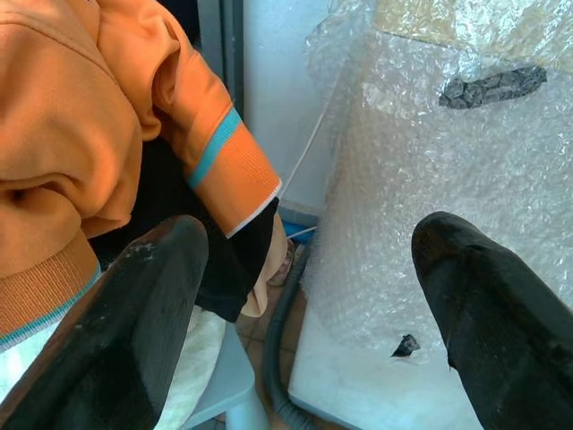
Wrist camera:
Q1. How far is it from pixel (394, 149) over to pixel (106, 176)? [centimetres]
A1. 19 centimetres.

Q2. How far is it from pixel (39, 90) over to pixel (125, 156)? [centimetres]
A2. 4 centimetres.

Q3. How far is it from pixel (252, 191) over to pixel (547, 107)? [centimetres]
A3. 17 centimetres.

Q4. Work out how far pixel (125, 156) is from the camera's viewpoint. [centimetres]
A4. 14 centimetres.

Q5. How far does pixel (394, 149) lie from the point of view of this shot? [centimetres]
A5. 25 centimetres.

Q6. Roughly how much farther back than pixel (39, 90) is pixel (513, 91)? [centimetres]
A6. 10 centimetres.

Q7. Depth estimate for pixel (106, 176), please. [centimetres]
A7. 13 centimetres.

